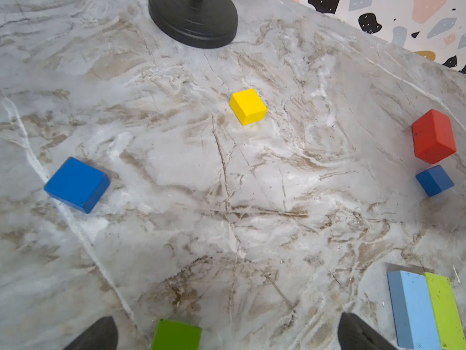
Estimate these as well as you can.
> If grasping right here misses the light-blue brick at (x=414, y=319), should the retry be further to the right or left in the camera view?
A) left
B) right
B
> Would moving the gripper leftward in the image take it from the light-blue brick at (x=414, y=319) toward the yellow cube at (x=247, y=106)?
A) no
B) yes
B
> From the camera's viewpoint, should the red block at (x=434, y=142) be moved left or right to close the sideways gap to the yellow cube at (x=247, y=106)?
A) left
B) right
A
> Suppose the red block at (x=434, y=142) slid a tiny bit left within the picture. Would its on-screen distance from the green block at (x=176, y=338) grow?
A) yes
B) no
B
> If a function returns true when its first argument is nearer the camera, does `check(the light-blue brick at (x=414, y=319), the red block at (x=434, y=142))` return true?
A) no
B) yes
B
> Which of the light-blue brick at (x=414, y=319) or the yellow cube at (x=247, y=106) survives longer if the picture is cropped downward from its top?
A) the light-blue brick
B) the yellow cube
A
